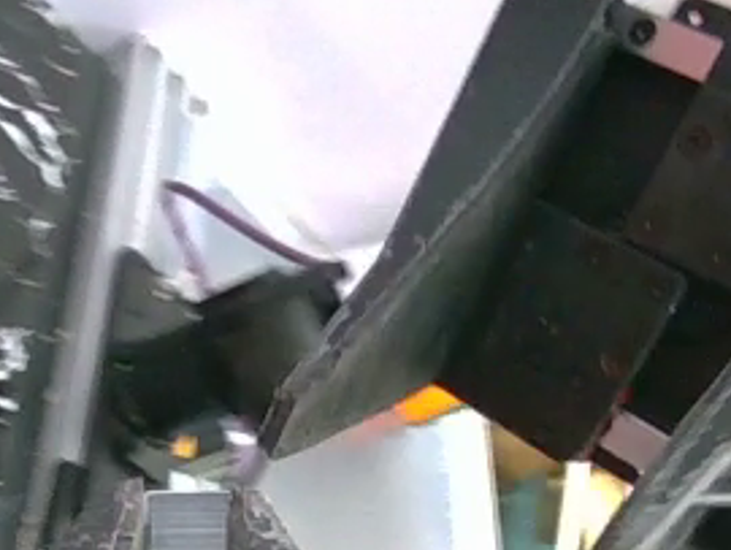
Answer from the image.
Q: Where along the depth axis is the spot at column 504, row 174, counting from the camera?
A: 219 mm
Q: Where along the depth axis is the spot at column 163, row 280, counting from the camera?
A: 681 mm
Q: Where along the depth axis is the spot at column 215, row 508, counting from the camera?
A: 145 mm
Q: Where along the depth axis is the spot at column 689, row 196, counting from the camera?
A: 233 mm
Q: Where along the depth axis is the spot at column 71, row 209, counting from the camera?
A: 643 mm
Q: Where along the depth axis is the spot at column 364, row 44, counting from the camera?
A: 841 mm
